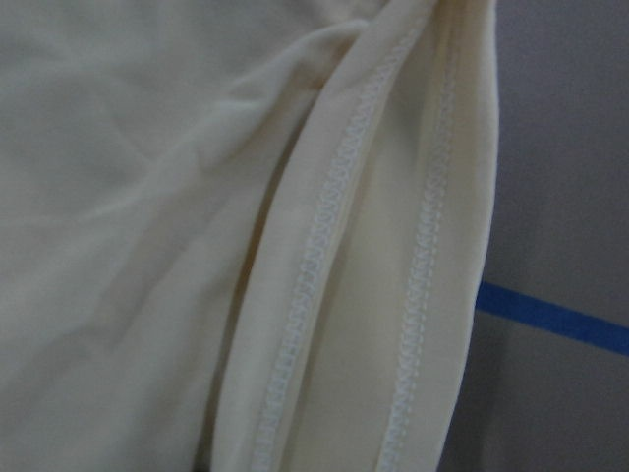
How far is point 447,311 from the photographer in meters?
0.144

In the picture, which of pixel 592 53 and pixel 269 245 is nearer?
pixel 269 245

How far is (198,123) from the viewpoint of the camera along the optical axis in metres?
0.141

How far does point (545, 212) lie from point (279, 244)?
0.321 ft

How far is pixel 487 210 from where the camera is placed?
0.487 ft

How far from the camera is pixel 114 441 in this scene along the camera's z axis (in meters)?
0.129

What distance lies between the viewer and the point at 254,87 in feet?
0.472

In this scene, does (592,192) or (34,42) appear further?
(592,192)

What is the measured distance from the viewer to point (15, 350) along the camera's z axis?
0.125 meters

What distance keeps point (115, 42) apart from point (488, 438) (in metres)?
0.176

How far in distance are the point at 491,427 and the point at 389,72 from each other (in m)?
0.123

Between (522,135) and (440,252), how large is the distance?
5.7 cm

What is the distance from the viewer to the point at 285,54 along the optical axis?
14.5 cm

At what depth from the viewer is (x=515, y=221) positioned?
0.161 meters

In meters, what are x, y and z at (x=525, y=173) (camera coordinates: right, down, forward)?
(0.075, -0.022, 0.163)

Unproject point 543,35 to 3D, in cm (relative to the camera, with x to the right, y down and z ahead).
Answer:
(8.5, -7.4, 16.9)

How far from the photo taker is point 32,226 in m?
0.133

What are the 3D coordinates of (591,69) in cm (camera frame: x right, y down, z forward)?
(10.4, -6.2, 17.1)

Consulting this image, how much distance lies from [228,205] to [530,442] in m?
0.130

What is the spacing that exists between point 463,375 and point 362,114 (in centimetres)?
9.3
